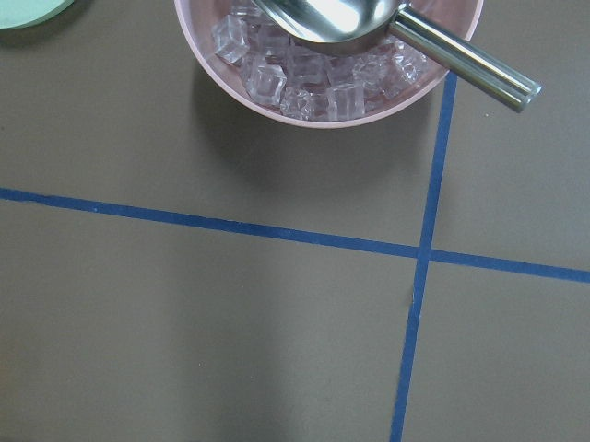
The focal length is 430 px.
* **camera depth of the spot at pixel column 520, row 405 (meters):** 0.367
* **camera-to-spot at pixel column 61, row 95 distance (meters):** 0.373
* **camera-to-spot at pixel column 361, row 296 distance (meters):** 0.369
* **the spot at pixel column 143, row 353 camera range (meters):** 0.375
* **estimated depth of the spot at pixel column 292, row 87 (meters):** 0.319
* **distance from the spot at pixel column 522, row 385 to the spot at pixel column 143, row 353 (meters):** 0.331
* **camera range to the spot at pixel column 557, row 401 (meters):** 0.367
